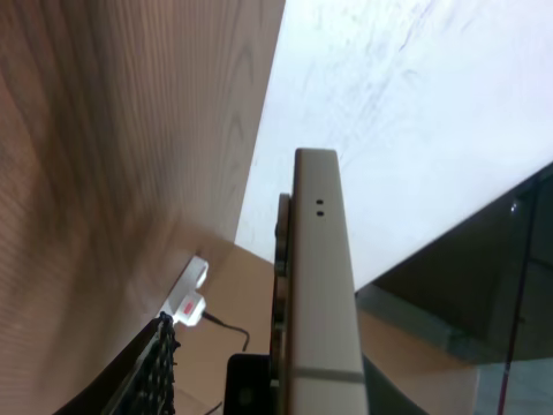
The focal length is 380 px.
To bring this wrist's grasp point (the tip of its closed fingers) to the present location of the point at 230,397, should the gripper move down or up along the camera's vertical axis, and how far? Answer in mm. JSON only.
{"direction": "down", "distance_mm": 63}

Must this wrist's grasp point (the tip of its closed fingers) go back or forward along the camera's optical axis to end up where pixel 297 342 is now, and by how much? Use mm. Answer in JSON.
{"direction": "back", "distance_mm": 44}

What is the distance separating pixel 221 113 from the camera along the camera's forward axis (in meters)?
0.409

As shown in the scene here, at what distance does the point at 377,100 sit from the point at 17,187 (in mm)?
426

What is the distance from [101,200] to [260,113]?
39.5 cm

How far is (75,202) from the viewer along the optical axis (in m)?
0.221

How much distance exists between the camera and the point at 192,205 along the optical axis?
48.7 centimetres

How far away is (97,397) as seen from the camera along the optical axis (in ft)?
0.196

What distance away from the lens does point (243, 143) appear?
59.1 centimetres

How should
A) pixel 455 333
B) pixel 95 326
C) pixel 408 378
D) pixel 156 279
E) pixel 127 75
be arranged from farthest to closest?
pixel 455 333 → pixel 408 378 → pixel 156 279 → pixel 95 326 → pixel 127 75

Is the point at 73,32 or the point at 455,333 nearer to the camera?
the point at 73,32

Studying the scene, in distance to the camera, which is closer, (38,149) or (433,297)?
(38,149)

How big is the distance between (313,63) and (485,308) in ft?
2.488

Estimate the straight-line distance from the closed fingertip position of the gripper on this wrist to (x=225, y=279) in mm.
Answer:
973

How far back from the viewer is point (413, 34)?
40.2 cm

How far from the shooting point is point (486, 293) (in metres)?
0.868

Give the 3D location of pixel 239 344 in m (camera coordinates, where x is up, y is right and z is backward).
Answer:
(-0.349, -0.097, -0.952)

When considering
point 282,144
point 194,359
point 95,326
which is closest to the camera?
point 95,326

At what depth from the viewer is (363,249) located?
810mm

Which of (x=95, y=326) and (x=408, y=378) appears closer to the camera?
(x=95, y=326)

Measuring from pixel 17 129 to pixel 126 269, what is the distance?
0.773ft

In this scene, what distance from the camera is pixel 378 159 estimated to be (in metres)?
0.572

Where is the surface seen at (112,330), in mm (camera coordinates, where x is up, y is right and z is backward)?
(-141, -189, -418)

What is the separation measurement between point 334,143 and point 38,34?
0.482m

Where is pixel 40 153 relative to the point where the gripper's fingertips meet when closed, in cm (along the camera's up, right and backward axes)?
(6.0, -10.8, -7.9)

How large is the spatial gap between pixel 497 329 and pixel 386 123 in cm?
74.7

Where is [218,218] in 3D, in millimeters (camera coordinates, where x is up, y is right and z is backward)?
(-20, -110, -697)
